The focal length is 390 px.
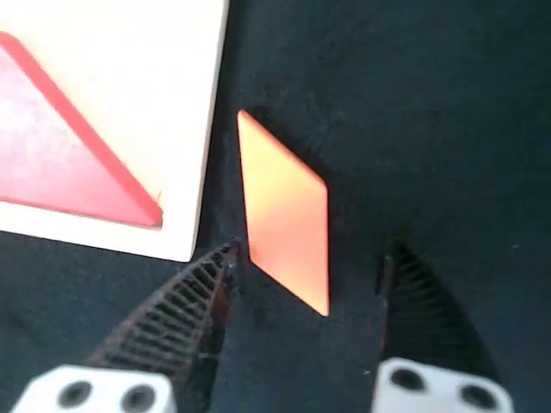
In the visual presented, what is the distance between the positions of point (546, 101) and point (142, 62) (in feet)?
0.406

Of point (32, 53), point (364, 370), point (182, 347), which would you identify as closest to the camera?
point (182, 347)

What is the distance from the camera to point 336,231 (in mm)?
136

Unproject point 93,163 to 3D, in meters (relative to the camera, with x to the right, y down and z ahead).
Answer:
(-0.055, -0.011, 0.122)

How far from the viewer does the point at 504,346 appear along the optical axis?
153mm

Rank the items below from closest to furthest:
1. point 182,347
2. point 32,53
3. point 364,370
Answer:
1. point 182,347
2. point 32,53
3. point 364,370

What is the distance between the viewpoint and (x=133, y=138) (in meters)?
0.124

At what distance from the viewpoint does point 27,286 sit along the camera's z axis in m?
0.143

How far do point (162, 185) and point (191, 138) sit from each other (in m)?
0.019

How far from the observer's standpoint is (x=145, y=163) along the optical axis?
0.126m

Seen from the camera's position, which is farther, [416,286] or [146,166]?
[146,166]

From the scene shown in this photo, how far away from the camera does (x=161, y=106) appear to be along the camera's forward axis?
0.395ft

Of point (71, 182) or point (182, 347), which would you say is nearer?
point (182, 347)

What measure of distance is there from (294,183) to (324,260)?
1.17 inches

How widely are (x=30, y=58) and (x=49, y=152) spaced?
28mm

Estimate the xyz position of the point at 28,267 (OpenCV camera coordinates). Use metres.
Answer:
(-0.086, 0.024, 0.140)

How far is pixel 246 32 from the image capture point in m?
0.114

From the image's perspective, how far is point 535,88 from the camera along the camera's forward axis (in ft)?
0.393

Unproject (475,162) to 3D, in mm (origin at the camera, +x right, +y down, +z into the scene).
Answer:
(67, -12, 127)

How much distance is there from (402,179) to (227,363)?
9.7 centimetres

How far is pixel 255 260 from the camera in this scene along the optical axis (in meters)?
0.137

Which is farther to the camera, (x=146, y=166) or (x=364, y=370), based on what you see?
(x=364, y=370)

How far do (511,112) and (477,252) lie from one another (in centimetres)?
4.9
